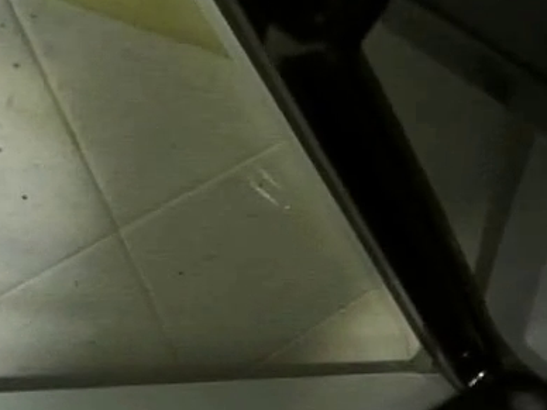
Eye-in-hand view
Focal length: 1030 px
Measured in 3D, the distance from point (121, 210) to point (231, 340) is 9.4cm.
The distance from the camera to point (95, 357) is 43.2cm.
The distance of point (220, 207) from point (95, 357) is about 7.7cm.
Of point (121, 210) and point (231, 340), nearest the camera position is point (121, 210).
